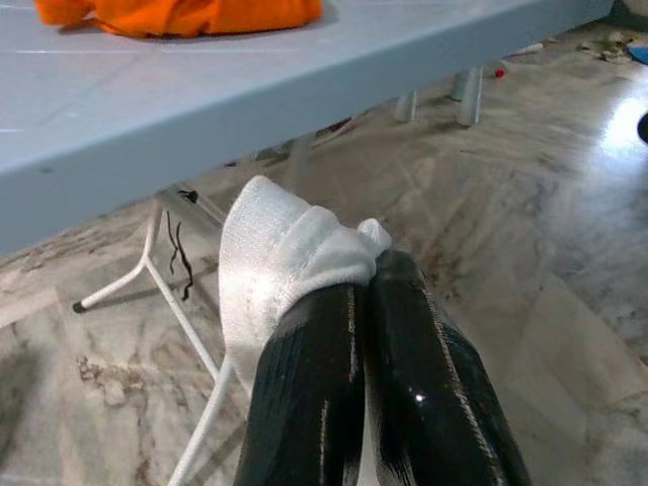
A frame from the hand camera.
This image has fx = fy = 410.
[request] Please compute the straight-line distance between the spot at pixel [91, 265] and the white cloth at [271, 253]. (in cm) Reply in plain English.
[reply] About 122.3 centimetres.
[request] Please compute the straight-line distance between the spot at pixel [312, 30] and the spot at pixel [68, 141]. (in cm) Reply in plain English.
[reply] About 17.6 centimetres.
[request] Please compute the straight-line distance between the spot at pixel [540, 310] and the spot at pixel [9, 325]. (in cm) Reply in plain English.
[reply] About 128.8 centimetres.
